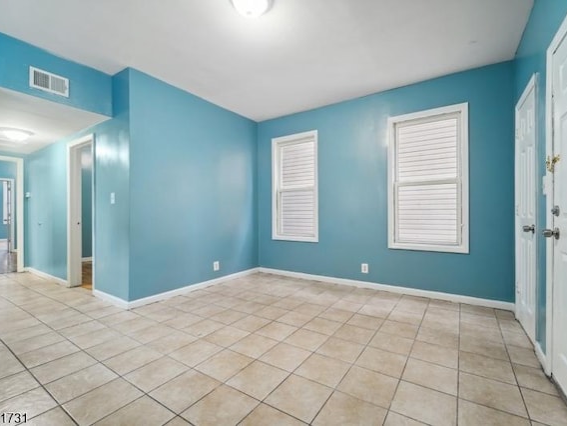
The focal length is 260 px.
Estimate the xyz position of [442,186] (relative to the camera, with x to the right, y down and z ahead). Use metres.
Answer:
(2.06, -0.34, 3.27)

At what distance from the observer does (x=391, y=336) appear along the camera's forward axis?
2.32 metres

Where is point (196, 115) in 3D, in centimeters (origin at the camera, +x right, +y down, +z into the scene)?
(-127, -142, 388)

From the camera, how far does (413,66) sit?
9.82ft

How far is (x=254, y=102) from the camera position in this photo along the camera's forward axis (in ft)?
13.5

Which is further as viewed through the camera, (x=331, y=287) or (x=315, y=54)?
(x=331, y=287)

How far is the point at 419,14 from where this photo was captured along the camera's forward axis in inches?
86.4

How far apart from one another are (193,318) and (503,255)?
352 centimetres

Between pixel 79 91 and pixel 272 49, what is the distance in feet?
7.42

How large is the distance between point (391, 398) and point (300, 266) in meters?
2.93

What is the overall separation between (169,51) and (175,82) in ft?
2.31

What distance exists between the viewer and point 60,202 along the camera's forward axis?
14.6ft

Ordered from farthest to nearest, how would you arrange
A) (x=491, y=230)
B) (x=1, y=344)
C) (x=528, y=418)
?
(x=491, y=230) → (x=1, y=344) → (x=528, y=418)

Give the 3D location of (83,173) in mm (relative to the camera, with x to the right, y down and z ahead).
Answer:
(-4899, -967, 6640)

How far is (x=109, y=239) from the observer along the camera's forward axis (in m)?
3.43

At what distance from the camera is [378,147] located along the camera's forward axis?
3.66m

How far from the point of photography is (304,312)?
9.66 ft

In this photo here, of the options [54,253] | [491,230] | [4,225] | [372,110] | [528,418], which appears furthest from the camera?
[4,225]

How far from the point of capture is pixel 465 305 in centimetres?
300

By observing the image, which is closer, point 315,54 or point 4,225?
point 315,54

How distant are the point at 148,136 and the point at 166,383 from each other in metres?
2.75

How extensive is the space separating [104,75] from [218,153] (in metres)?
1.65

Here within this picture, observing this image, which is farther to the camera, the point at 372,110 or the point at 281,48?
the point at 372,110
